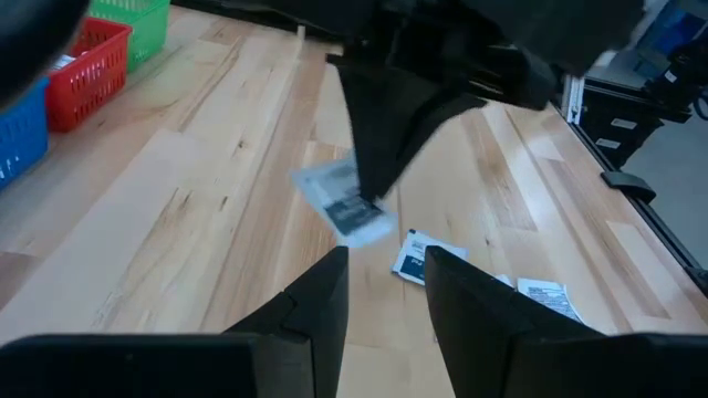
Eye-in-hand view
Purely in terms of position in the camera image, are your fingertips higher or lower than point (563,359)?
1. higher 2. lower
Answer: 1
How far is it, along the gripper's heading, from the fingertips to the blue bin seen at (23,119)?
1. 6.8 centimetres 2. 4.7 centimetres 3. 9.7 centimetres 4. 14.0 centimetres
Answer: 4
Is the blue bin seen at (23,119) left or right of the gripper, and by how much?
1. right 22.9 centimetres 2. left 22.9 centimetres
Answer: 2
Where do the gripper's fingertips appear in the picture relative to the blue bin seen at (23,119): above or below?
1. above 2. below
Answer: 2
